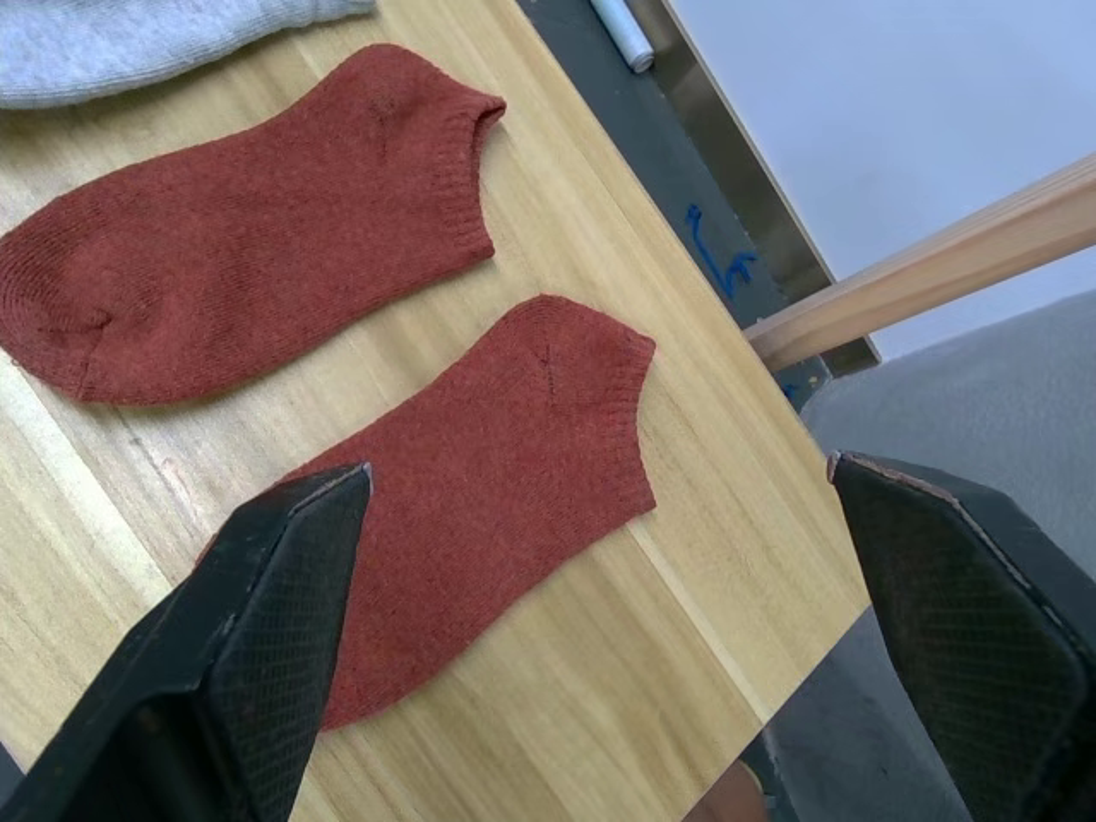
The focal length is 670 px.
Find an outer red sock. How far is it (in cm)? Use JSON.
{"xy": [488, 487], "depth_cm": 22.7}
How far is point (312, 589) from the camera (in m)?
0.079
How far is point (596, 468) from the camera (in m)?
0.243
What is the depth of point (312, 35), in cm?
25.9
